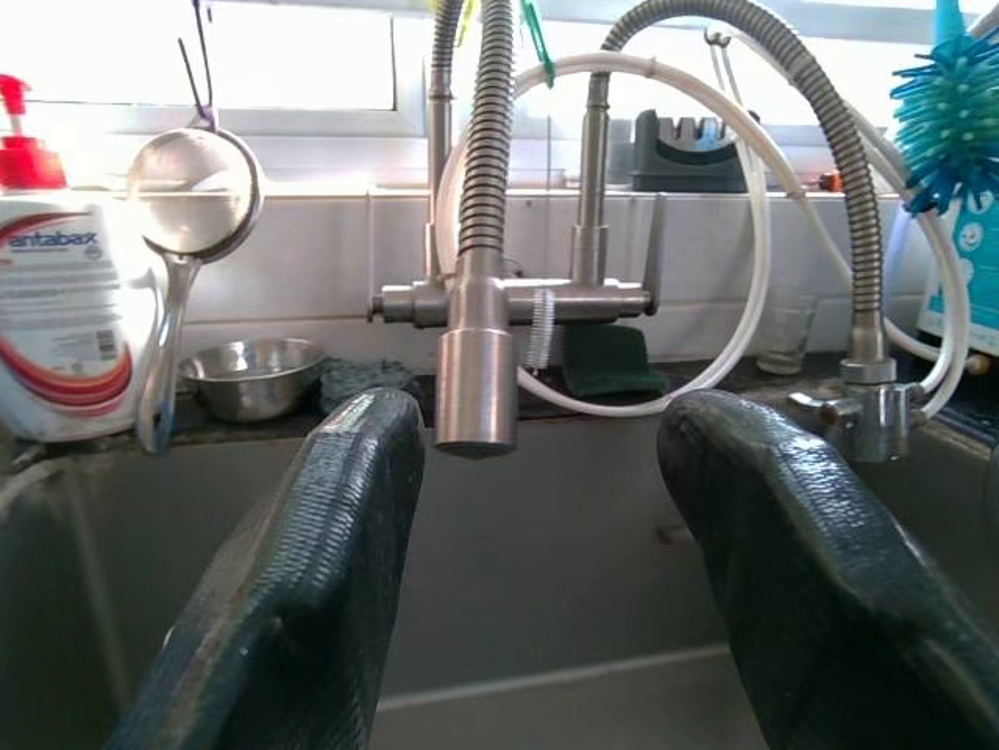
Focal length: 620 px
Is it false that the small steel bowl at column 247, row 382 sits right of the photo's centre? Return JSON. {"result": "yes"}
In a copy of this image mirrored left-to-right, is the blue brush at column 948, row 113 to the left or right of the thin metal utensil at column 195, row 194? Return JSON. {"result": "left"}
Placing cropped thumbnails of the blue brush at column 948, row 113 and the thin metal utensil at column 195, row 194 side by side in their original left-to-right order, which would be at the left end, the blue brush at column 948, row 113 or the thin metal utensil at column 195, row 194? Return JSON. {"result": "the thin metal utensil"}
